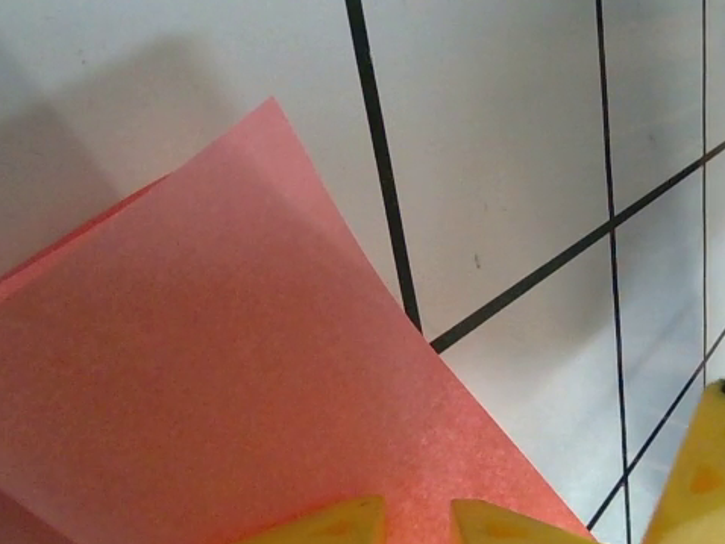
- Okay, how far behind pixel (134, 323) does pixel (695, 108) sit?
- The camera's distance to pixel (695, 108) is greater than its distance to pixel (134, 323) by 6.6 inches.
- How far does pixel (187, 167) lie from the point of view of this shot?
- Pixel (187, 167) sits 3.1 inches from the camera.
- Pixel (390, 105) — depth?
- The z-distance from the camera to pixel (390, 105) is 4.5 inches.
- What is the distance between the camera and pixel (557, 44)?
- The camera is separated from pixel (557, 44) by 6.2 inches.
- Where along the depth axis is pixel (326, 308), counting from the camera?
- Relative to the camera, pixel (326, 308) sits at a depth of 3.5 inches.
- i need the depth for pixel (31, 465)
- The picture puts pixel (31, 465) at a depth of 2.7 inches.
